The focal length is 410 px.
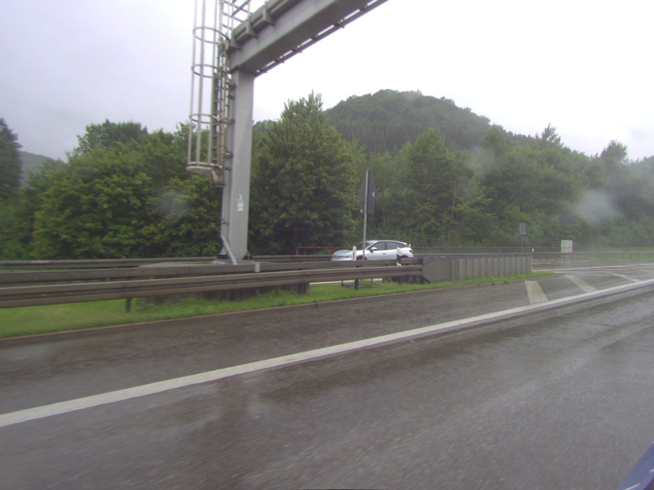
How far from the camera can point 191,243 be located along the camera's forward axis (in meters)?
23.4

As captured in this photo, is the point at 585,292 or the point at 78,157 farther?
the point at 78,157

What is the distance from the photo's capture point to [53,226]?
71.5 feet

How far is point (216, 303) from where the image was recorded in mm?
8643

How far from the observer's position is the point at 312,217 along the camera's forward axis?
25.1 meters

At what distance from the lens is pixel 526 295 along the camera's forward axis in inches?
435

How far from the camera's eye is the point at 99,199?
72.9 ft

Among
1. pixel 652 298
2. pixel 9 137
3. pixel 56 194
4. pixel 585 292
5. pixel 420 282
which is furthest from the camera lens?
pixel 9 137

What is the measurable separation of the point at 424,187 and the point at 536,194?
14.7 meters

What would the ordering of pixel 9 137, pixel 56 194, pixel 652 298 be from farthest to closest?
pixel 9 137 > pixel 56 194 > pixel 652 298

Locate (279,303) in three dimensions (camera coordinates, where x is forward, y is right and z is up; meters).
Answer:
(9.16, -1.06, -1.26)

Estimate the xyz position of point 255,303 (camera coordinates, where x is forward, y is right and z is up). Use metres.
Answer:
(8.80, -1.53, -1.21)

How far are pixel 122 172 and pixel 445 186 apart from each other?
120 ft

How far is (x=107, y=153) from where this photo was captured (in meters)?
24.5

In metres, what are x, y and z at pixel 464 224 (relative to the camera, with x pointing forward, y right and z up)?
(45.22, 15.48, 2.19)

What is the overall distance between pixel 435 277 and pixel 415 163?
40.6 meters

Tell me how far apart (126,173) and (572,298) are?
24396 millimetres

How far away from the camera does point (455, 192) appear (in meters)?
47.3

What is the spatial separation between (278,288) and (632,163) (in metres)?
81.1

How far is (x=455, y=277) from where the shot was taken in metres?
14.2

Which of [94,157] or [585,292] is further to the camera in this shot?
[94,157]

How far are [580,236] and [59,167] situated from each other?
159ft

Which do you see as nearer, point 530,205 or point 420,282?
point 420,282
